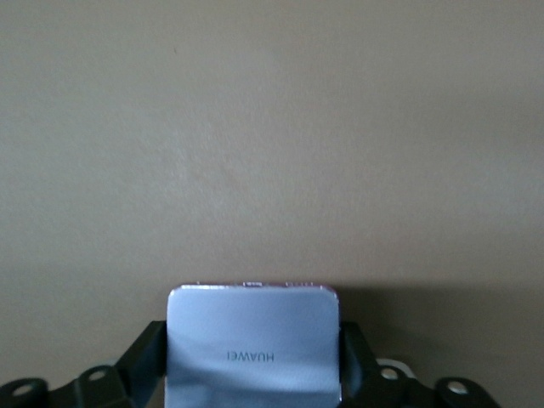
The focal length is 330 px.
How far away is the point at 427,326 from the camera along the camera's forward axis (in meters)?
0.155

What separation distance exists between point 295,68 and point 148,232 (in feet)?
0.361

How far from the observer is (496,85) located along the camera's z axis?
16.4 centimetres

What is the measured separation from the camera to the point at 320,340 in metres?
0.135

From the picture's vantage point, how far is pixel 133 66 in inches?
6.62

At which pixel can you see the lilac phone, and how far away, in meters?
(252, 341), 0.136 meters

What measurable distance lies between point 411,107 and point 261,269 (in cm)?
11.0

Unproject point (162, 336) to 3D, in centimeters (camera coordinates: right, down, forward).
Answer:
(-5.0, 5.7, 14.6)

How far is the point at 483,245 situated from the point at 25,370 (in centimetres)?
22.7

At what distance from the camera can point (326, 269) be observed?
158 mm

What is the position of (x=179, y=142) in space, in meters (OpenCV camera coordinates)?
(-0.047, -0.033, 0.164)

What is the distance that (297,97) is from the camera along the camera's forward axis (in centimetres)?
16.5

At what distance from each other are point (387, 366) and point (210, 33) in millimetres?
171

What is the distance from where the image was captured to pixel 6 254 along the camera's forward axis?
0.529ft

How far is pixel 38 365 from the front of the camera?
0.513 ft
